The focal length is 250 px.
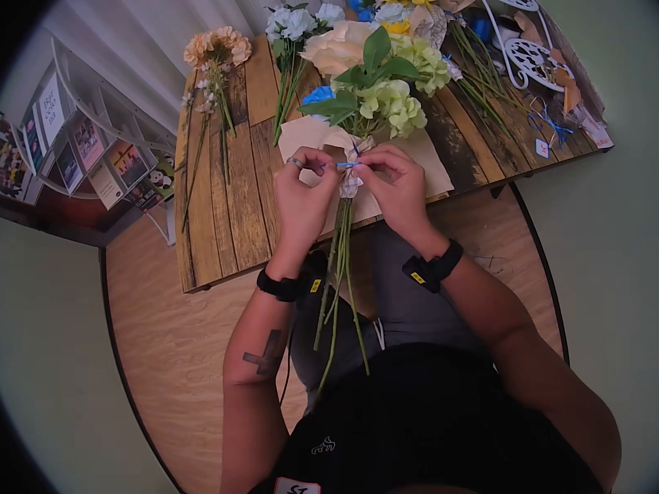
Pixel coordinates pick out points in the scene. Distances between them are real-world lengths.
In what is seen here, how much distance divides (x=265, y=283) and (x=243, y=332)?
0.284 feet

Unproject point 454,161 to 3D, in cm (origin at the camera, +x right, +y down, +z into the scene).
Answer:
(23.0, -16.0, 41.1)

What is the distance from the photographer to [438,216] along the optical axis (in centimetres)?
98.7

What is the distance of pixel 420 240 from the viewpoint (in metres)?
0.334

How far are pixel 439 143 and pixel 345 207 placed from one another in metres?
0.233

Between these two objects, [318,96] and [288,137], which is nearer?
[318,96]

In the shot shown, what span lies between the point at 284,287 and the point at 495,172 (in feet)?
1.396

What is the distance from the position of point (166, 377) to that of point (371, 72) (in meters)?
1.918

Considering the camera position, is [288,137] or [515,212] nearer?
[288,137]

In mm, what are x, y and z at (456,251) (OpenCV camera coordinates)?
(183, 6, 334)

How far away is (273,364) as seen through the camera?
363 millimetres

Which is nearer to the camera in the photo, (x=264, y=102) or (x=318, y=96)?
(x=318, y=96)

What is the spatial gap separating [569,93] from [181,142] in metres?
1.026

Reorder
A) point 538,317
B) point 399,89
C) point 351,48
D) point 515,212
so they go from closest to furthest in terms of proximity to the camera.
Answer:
point 351,48 < point 399,89 < point 538,317 < point 515,212

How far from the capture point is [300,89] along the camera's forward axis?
1.713 ft

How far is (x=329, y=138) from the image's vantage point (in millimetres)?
352

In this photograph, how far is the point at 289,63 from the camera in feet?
1.636

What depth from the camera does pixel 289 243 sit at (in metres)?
0.336

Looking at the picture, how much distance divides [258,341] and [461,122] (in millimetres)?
549

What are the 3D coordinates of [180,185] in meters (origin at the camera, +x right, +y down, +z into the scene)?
(-0.388, -0.156, 0.556)

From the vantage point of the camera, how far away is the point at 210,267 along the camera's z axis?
0.482 m

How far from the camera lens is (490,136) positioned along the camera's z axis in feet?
1.324

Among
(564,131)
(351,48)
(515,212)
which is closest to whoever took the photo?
(351,48)
